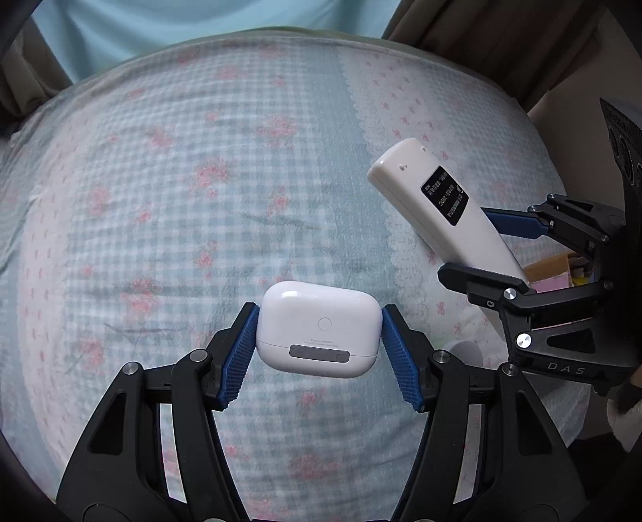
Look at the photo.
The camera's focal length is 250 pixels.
| depth at the bed at [169, 225] | 22.6 cm |
| line length pixel [268, 383] to the bed at [169, 225] | 18.7 cm |
| lens-to-pixel [268, 383] distance | 20.1 cm |
| camera proximity pixel [411, 180] vs pixel [417, 81] | pixel [411, 180] |
| pixel [276, 343] camera depth | 9.8 cm |
| proximity winner pixel [275, 41] vs pixel [144, 366] | pixel [144, 366] |
